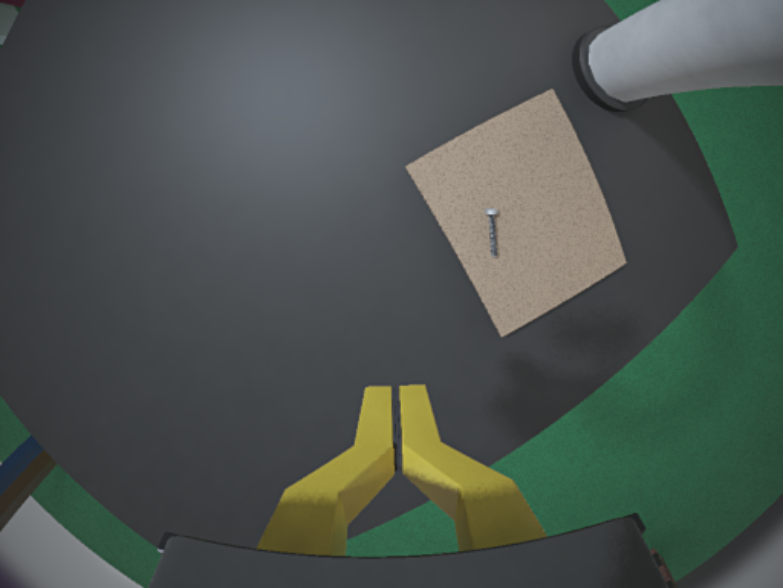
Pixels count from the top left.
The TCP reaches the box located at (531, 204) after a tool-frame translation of 12.2 cm to the right, 4.7 cm up and 19.3 cm forward.
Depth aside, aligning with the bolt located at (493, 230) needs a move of 8.6 cm to the right and 2.4 cm up.
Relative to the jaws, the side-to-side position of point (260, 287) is 13.3 cm to the left.
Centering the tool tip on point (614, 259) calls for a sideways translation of 21.6 cm to the right.
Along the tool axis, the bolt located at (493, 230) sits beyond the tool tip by 18.5 cm.
